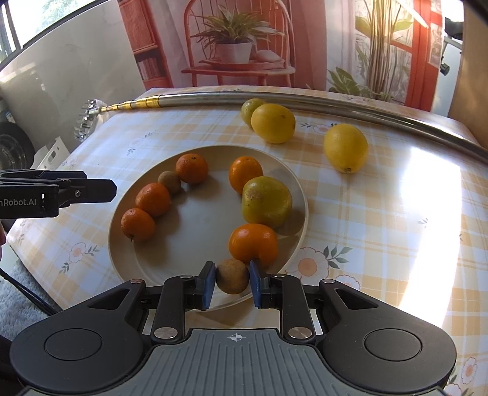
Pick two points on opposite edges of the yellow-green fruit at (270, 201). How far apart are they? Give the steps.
Physical size ≈ 4.2 cm
Endpoints: (242, 196), (291, 206)
Size in pixels = √((291 − 242)² + (206 − 196)²) = 50 px
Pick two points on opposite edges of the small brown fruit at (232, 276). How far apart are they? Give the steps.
Physical size ≈ 2.0 cm
Endpoints: (232, 258), (232, 294)
Size in pixels = 294 − 258 = 36 px
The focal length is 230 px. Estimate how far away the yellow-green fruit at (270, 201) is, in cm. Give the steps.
Distance from the camera = focal length × physical size / size in pixels = 230 × 4.2 / 50 = 19.3 cm
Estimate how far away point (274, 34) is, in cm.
57.3
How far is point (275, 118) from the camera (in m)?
0.27
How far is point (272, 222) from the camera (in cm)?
18.5
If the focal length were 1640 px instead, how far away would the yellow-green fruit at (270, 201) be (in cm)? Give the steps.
Distance from the camera = focal length × physical size / size in pixels = 1640 × 4.2 / 50 = 137.8 cm
